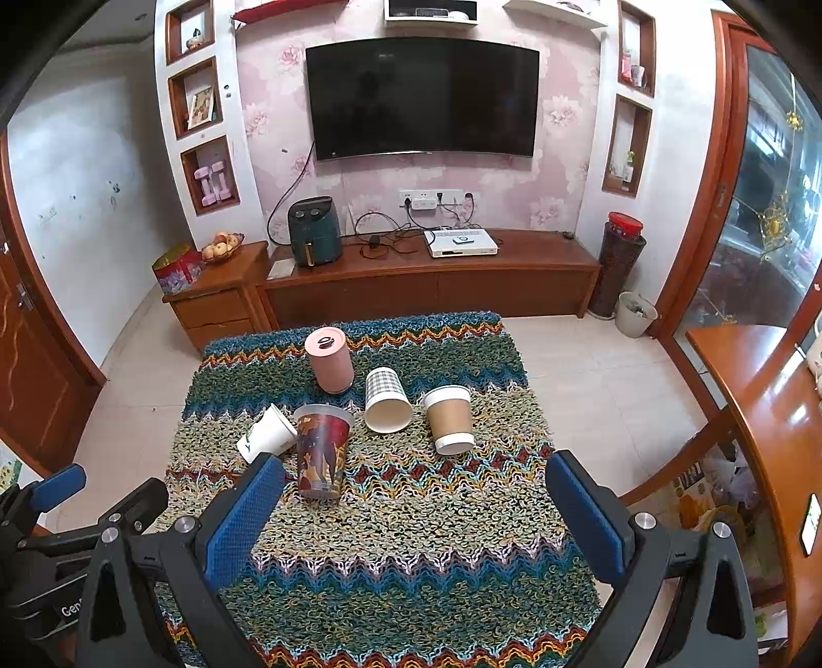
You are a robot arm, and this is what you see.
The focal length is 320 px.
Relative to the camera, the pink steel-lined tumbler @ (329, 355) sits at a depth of 458 mm.
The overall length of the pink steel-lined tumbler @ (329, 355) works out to 110 mm.
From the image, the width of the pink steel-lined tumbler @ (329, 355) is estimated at 63 mm.
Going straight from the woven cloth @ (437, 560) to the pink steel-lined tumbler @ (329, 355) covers 323 mm.
